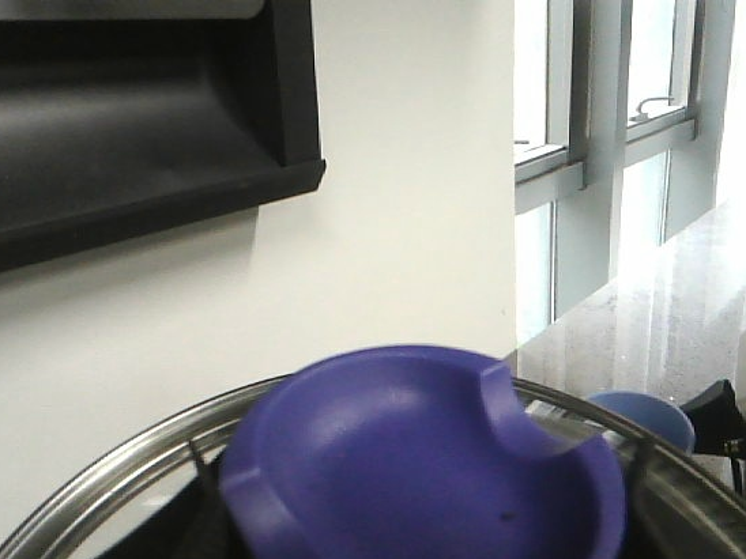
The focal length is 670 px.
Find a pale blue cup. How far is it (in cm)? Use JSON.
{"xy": [659, 415], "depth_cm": 42.9}
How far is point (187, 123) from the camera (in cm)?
42.5
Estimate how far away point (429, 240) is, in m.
0.723
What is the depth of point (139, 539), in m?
0.079
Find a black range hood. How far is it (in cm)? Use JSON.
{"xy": [142, 116], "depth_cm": 40.4}
